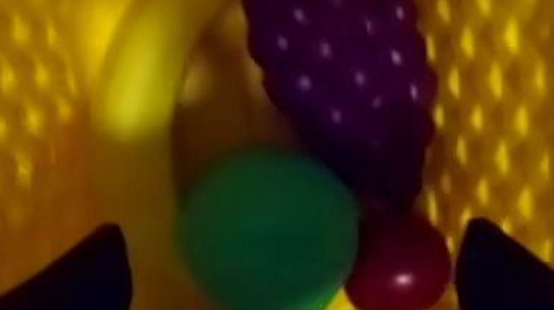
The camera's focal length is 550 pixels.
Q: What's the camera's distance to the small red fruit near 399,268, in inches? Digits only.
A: 7.0
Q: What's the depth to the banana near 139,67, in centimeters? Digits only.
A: 17.2
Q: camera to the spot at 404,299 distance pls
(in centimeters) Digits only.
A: 18.0
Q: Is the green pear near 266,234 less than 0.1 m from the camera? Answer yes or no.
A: no
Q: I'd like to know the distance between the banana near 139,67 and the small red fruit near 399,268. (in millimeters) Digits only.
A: 108
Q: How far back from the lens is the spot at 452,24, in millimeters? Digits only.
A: 178
